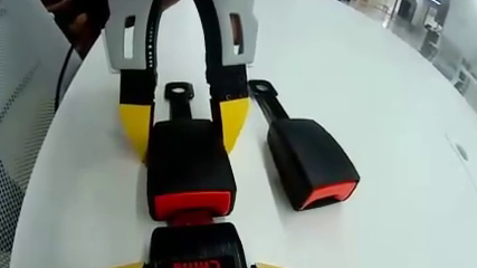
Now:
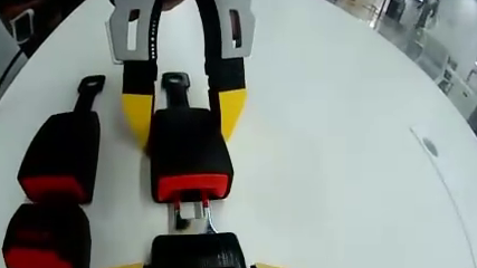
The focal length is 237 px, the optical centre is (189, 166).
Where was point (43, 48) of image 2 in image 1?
[98, 48]
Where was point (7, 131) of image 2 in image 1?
[84, 134]
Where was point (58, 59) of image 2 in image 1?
hidden
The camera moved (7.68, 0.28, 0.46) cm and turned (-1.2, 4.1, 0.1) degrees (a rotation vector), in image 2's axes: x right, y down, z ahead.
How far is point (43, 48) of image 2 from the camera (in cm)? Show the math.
In image 1: (98, 48)
Lens distortion: too large to triangulate
Depth by eye ≈ 30.2 cm
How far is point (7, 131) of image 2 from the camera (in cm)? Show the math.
In image 1: (84, 134)
Lens distortion: too large to triangulate
Depth by eye ≈ 18.7 cm
